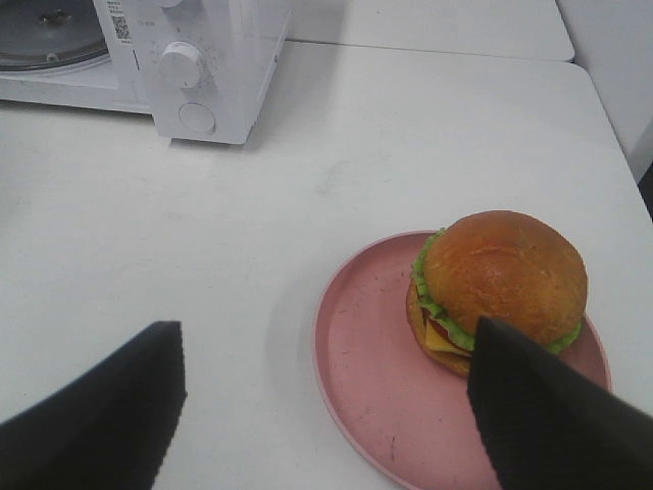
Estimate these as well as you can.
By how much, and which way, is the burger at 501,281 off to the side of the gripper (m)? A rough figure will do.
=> 0.11 meters right
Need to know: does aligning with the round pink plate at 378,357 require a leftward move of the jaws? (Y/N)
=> N
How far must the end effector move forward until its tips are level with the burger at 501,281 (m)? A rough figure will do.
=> 0.18 meters
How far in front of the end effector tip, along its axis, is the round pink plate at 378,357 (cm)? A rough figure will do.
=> 22 centimeters
